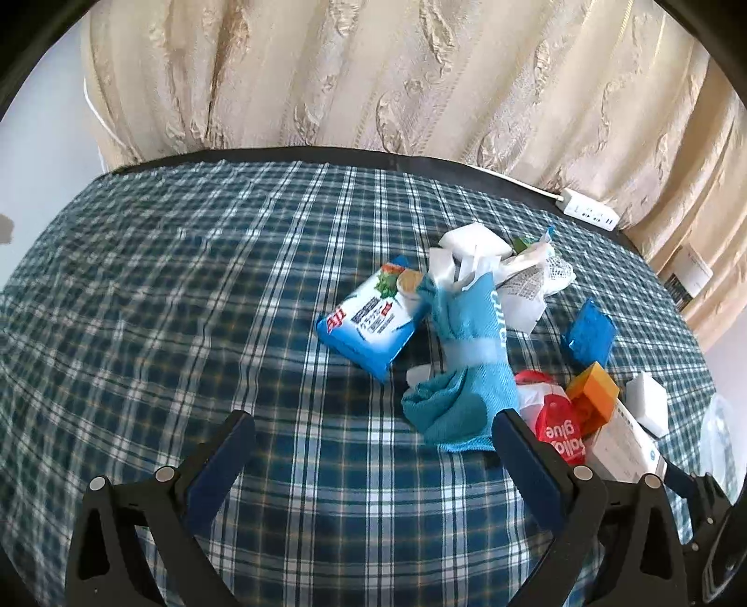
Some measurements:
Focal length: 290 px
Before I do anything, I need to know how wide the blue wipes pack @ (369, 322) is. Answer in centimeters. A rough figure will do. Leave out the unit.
4
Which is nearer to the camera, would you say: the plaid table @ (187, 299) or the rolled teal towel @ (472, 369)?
rolled teal towel
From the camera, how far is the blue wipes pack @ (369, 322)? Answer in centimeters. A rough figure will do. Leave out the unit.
16
